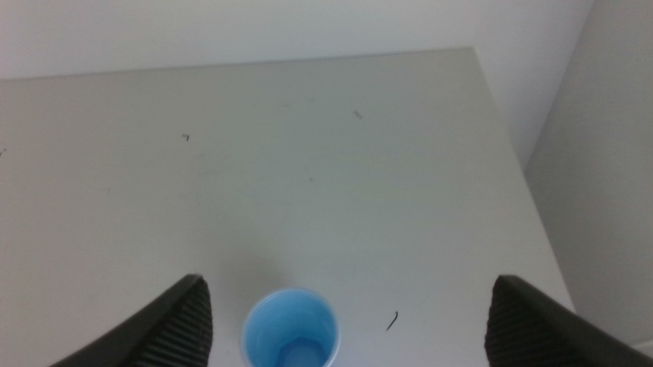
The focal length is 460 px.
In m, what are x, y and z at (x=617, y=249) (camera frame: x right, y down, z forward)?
(0.372, 0.079, 0.578)

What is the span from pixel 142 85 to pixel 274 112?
0.636 feet

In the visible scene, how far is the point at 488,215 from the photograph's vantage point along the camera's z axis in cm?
45.7

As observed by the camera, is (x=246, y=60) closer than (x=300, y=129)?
No

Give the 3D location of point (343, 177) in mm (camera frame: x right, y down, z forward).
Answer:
(26, -9, 500)

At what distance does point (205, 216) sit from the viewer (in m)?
0.484

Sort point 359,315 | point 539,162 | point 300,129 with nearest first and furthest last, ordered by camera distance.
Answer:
point 359,315
point 300,129
point 539,162

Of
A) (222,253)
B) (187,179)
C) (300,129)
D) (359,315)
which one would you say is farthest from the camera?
(300,129)

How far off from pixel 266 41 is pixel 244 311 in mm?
356

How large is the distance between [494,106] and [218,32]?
13.90 inches

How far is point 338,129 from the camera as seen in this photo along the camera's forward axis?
0.545 meters

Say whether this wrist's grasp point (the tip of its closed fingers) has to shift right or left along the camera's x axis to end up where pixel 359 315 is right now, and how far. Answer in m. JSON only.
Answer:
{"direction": "right", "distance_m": 0.028}

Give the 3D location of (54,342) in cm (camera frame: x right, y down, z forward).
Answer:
(-23.7, 14.0, 41.4)

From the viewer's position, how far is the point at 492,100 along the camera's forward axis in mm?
554

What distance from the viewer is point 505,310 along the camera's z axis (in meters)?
0.108

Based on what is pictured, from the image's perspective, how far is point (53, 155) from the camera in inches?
21.78

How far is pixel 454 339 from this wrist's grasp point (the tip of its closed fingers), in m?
0.303

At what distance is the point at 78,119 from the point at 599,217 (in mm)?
689

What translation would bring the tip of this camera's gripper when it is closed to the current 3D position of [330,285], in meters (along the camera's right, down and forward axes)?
(0.002, 0.060, 0.306)

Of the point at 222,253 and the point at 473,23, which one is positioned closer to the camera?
the point at 222,253

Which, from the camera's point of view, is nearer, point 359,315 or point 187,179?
point 359,315

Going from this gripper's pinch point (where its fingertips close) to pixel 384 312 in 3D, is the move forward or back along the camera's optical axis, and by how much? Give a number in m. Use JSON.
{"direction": "forward", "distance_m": 0.287}

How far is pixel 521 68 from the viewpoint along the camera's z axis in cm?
66.1

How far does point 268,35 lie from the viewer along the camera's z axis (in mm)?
597

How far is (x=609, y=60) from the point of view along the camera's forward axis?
22.25 inches

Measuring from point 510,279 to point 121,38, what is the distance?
1.983ft

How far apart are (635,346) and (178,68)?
26.75 inches
